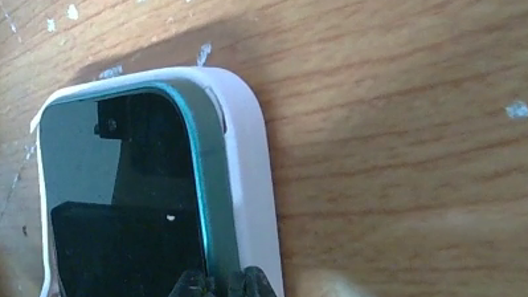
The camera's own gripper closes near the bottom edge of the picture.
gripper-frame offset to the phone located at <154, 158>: 1 cm to the left, 2 cm up, 2 cm forward
